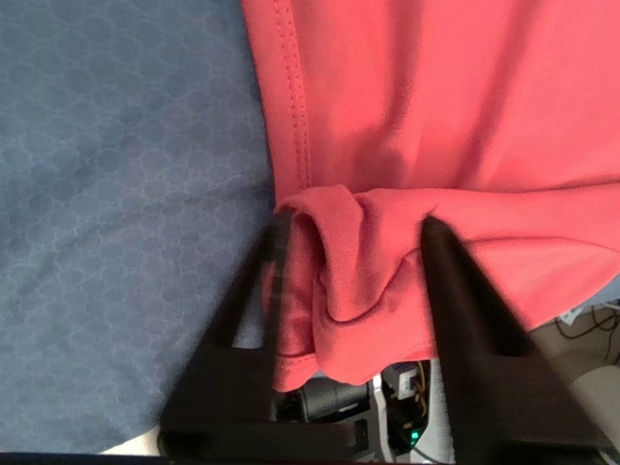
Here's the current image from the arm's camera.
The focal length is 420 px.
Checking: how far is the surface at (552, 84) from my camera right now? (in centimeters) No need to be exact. 17 cm
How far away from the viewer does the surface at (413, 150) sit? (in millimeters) 149 mm
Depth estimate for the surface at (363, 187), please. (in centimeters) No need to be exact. 16 cm
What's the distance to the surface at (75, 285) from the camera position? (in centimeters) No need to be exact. 14 cm
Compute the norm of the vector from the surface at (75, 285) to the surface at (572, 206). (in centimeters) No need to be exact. 20 cm
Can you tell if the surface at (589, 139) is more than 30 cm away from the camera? no
